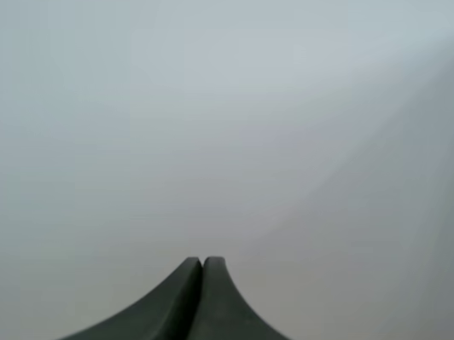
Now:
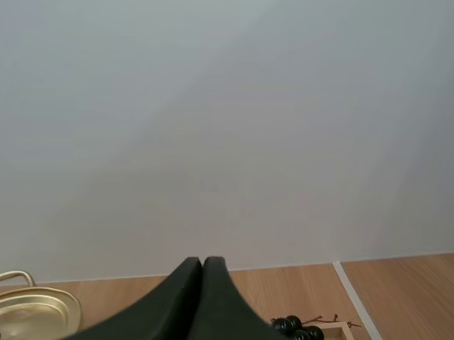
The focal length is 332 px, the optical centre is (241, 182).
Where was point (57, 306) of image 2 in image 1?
out of view
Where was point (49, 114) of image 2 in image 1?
[116, 264]
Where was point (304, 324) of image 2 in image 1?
out of view
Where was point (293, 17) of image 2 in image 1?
[301, 191]
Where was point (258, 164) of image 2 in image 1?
[278, 297]
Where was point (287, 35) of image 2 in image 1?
[297, 203]
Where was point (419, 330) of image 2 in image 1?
out of view
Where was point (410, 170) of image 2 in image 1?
[405, 298]
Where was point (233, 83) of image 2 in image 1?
[257, 239]
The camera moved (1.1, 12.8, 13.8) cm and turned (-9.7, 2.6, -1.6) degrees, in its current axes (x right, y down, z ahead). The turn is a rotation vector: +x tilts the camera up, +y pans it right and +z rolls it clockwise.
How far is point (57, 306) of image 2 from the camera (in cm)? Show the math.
Match in image 1: out of view, so can't triangulate
Estimated depth ≈ 36.5 cm
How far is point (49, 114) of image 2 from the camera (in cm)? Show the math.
Match in image 1: (116, 264)
Lens distortion: small
With the camera's turn undone = (116, 264) rotated by (9.7, -2.6, 1.6) degrees = (101, 204)
Shift in y = 204 - 114 = 90 px
Pixels from centre = 204 - 182 = 22 px
Depth = (focal length · move down - pixels from centre · move ahead) / shift = (332 · 12.8 - 22 · 13.8) / 90 = (4249.6 - 303.6) / 90 = 3946 / 90 = 43.8 cm
